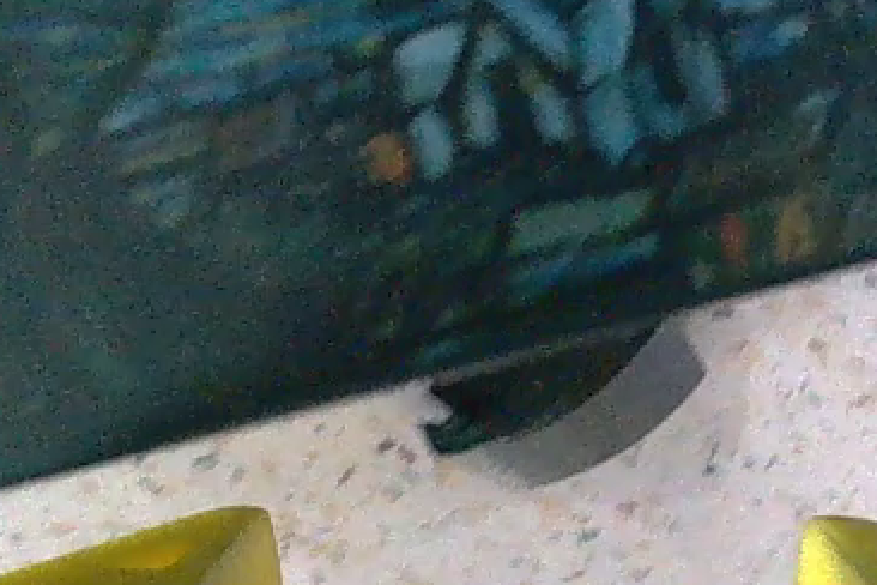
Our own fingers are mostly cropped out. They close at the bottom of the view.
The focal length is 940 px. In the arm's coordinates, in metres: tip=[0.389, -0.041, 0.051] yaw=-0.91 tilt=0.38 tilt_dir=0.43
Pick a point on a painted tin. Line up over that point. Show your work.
Painted tin: pixel (473, 8)
Going straight down, the gripper lands at: (513, 461)
Offset right in the picture: about -0.006 m
Offset up in the picture: about 0.051 m
Picture right, in the arm's axes = (cos(yaw), sin(yaw)) = (cos(-0.91), sin(-0.91)) = (0.614, -0.790)
Picture up, in the arm's axes = (-sin(yaw), cos(yaw)) = (0.790, 0.614)
Move = offset right * picture right + offset up * picture up = -0.006 * (0.614, -0.790) + 0.051 * (0.790, 0.614) = (0.037, 0.036) m
Target = tip + move = (0.389, -0.041) + (0.037, 0.036) = (0.426, -0.005) m
Length of the move = sqrt(0.037^2 + 0.036^2) = 0.052 m
Lined up already (within 0.02 m)? 0.052 >= 0.02, so no
